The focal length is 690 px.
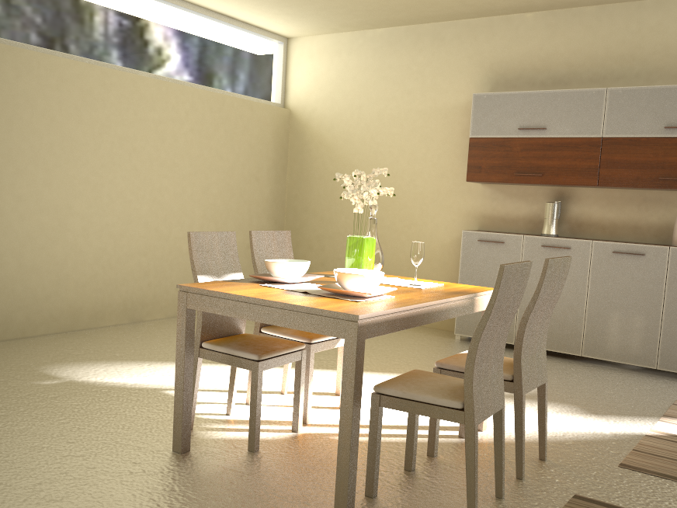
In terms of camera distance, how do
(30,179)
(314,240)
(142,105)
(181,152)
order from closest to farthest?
(30,179), (142,105), (181,152), (314,240)

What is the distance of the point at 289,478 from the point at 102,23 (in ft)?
14.6

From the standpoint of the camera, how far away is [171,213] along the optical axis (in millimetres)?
6510

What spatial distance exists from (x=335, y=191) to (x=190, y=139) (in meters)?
1.69

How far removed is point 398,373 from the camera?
196 inches

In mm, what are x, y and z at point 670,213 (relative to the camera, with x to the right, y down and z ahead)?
(2704, -325, 5612)

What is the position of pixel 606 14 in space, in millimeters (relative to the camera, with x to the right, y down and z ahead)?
(2265, -2021, 5858)

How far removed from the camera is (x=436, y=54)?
22.2 feet

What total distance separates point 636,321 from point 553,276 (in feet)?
9.03

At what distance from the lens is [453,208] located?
6706 mm

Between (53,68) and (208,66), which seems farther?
(208,66)

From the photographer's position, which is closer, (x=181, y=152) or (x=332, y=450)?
(x=332, y=450)

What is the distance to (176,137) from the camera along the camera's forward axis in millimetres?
6475

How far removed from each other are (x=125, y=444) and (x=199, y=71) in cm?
445

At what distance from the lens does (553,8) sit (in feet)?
19.9

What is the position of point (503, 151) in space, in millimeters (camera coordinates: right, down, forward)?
(1444, -893, 6047)

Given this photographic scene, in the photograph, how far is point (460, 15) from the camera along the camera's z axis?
6.45 meters

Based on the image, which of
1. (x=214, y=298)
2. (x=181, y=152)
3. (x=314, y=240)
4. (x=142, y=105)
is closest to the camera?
(x=214, y=298)

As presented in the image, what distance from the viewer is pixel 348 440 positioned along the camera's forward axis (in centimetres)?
265

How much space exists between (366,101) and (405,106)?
473mm

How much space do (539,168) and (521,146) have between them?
0.26 metres

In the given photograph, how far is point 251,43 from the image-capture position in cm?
735

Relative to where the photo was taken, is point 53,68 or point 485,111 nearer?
point 53,68
